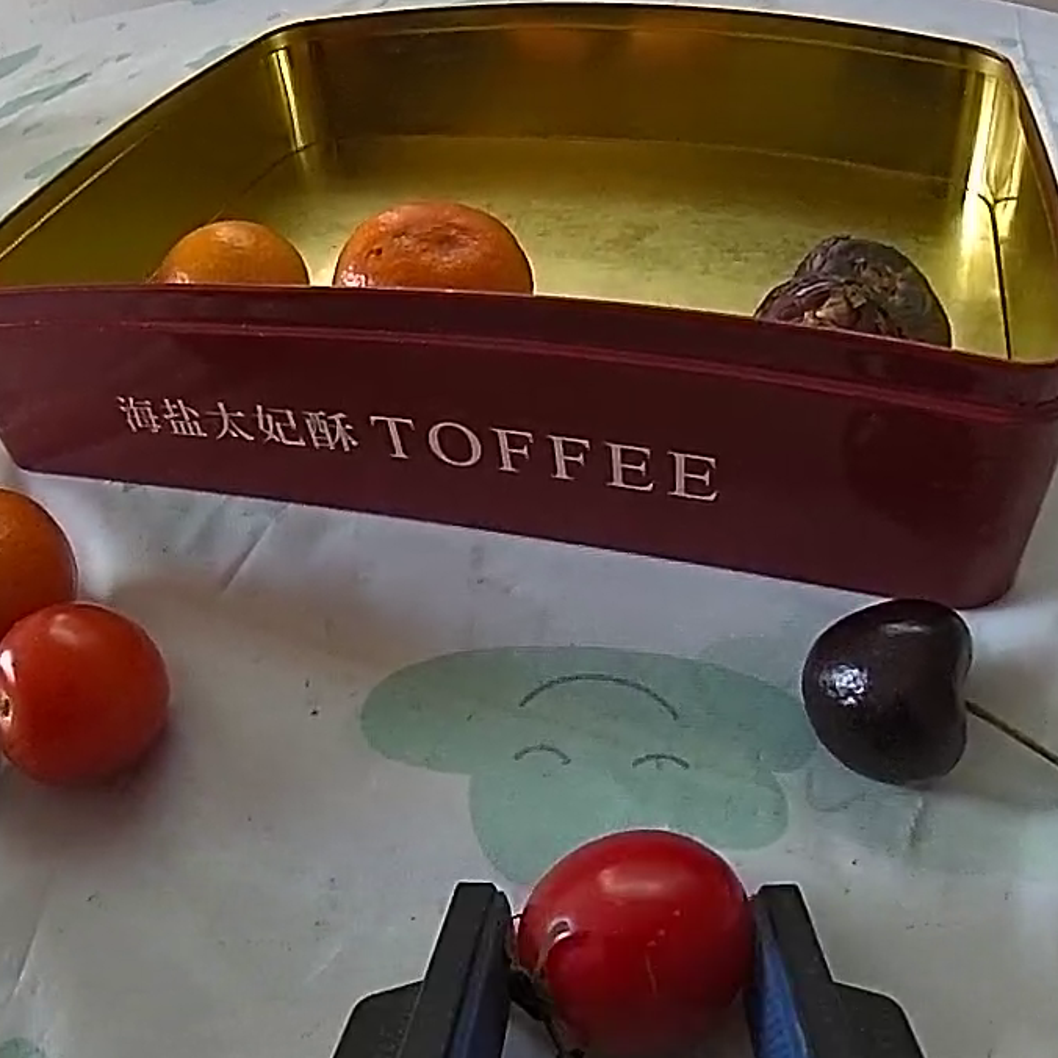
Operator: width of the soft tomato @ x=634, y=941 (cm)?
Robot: Approximately 2.7 cm.
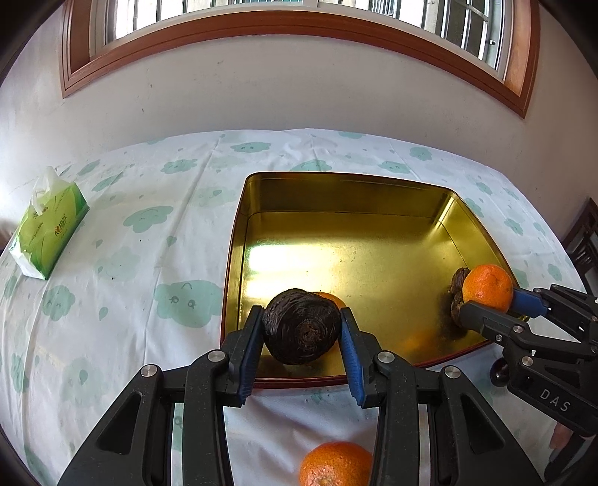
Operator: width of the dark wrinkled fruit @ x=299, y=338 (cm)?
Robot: Approximately 3.7 cm.
